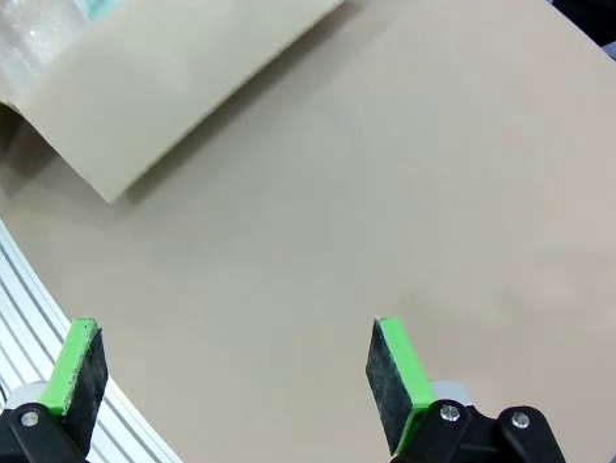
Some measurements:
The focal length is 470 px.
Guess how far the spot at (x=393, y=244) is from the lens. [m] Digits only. 0.401
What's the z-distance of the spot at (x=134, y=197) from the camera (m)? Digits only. 0.422
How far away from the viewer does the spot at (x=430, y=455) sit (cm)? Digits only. 8.8
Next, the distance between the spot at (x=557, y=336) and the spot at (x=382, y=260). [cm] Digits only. 17.7
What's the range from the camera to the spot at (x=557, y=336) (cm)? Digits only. 37.8
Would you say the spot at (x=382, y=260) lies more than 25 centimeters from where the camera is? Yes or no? Yes.
